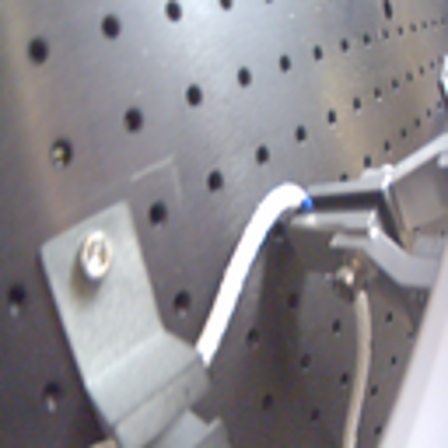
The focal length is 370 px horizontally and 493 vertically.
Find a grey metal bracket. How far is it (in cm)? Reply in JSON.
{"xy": [141, 379], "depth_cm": 9.5}
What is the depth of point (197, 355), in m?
0.097
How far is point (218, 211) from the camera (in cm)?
13.5
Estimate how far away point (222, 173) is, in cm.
13.6
